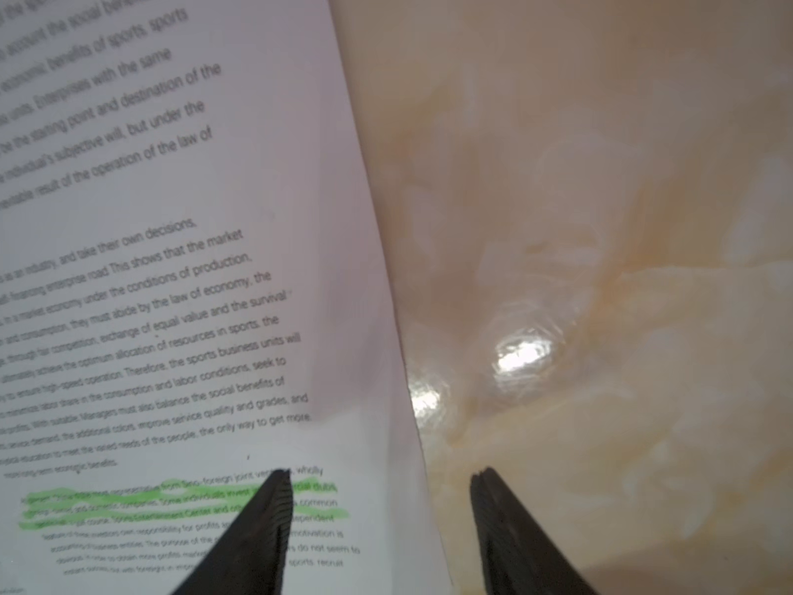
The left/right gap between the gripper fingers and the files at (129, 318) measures 0.083 m left.
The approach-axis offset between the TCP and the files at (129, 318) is 0.037 m.
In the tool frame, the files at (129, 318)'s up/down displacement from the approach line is 0.031 m up.
